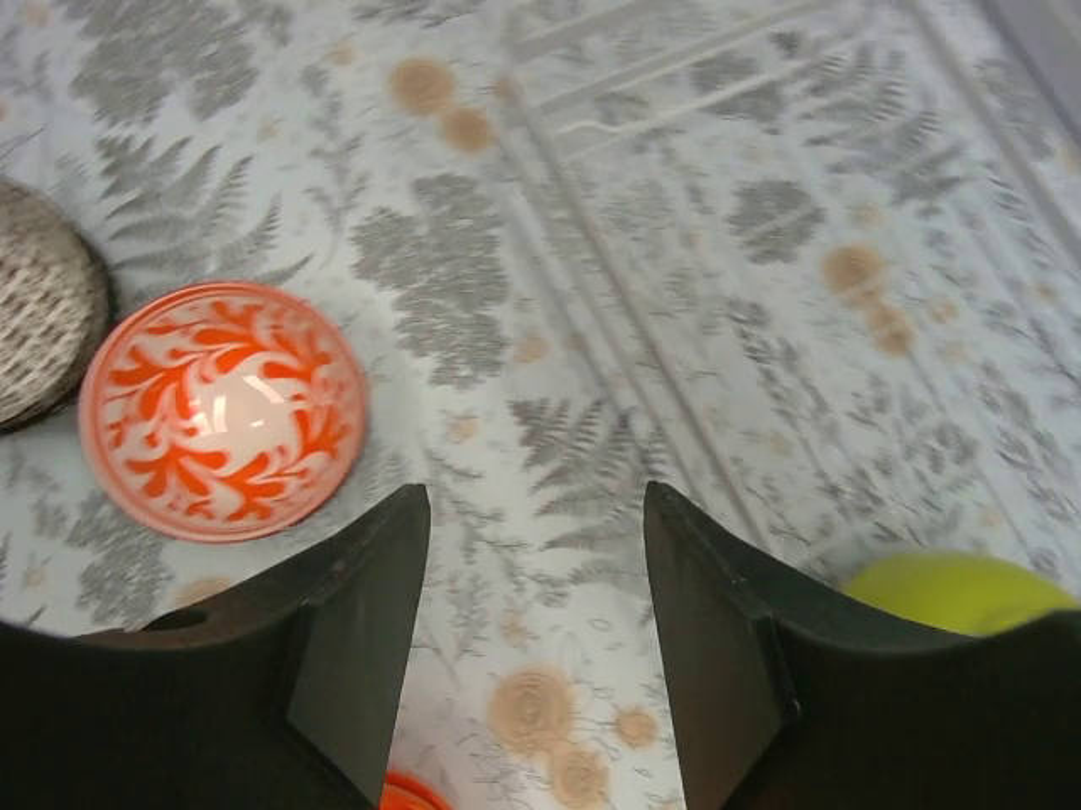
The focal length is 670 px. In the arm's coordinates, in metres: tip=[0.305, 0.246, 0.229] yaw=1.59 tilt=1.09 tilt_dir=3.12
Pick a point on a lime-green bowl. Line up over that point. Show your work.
Lime-green bowl: at (953, 591)
Spot straight below the gripper: (504, 531)
Offset right in the picture ≈ 0.187 m
Offset up in the picture ≈ -0.027 m
Picture right, in the arm's axes = (cos(yaw), sin(yaw)) = (cos(1.59), sin(1.59)) = (-0.019, 1.000)
Picture up, in the arm's axes = (-sin(yaw), cos(yaw)) = (-1.000, -0.019)
Move = offset right × picture right + offset up × picture up = 0.187 × (-0.019, 1.000) + (-0.027) × (-1.000, -0.019) = (0.023, 0.188) m
Target = tip + move = (0.305, 0.246) + (0.023, 0.188) = (0.328, 0.434) m
Length of the move = √(0.023² + 0.188²) = 0.189 m
Lined up to begin with (within 0.02 m)? 0.189 ≥ 0.02, so no
